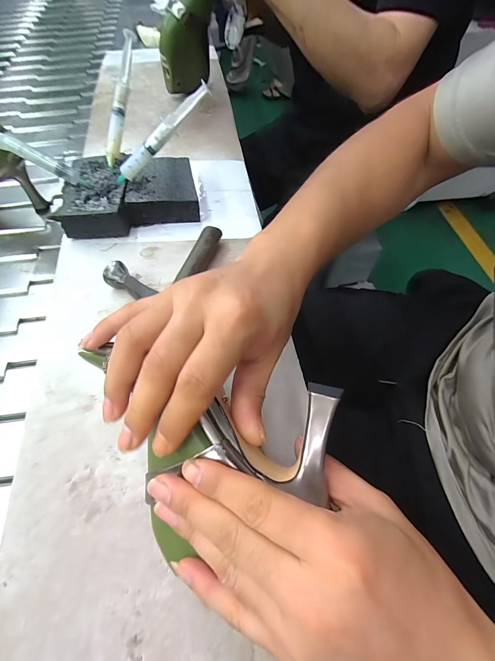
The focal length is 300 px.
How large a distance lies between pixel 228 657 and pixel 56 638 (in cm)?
11.0

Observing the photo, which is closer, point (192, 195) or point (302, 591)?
point (302, 591)

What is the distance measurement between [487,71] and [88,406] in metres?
0.42

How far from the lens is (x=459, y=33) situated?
59.7 centimetres

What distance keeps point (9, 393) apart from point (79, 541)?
0.20 metres

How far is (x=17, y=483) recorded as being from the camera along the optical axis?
0.22 metres

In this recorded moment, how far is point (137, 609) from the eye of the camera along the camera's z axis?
7.25 inches

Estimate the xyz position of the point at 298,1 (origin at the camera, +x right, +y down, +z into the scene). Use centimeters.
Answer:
(6.8, -44.5, 42.9)

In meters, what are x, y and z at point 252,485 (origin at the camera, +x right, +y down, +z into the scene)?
(0.003, 0.080, 0.149)

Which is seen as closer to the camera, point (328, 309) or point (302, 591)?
point (302, 591)

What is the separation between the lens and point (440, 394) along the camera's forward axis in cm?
34.9

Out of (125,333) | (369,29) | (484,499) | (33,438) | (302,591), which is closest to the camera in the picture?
(302,591)

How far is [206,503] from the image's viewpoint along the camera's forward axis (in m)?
0.15

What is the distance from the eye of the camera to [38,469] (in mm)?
228

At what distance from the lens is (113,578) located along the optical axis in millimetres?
194

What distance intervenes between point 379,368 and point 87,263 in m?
0.40

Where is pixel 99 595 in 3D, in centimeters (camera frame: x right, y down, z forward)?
(-10.0, 17.9, 18.8)

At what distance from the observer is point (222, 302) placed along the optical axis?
165 mm

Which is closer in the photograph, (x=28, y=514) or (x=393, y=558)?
(x=393, y=558)

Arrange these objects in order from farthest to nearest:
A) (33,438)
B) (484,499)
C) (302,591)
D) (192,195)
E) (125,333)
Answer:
1. (192,195)
2. (484,499)
3. (33,438)
4. (125,333)
5. (302,591)

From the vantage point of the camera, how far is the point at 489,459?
296 mm

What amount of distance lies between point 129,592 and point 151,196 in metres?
0.38

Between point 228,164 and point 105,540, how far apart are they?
1.584 ft
